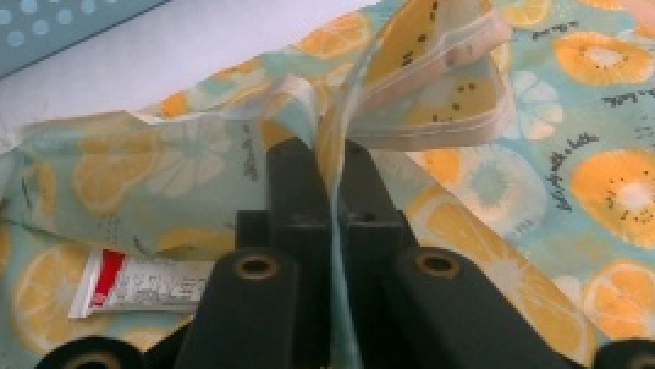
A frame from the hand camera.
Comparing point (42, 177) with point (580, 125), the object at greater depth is point (580, 125).
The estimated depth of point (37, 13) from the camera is 10.6 in.
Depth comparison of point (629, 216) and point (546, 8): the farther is point (546, 8).
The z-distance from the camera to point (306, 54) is 11.3 in.
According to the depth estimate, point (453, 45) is 5.3 in from the camera.
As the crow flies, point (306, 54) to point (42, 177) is 5.8 in.
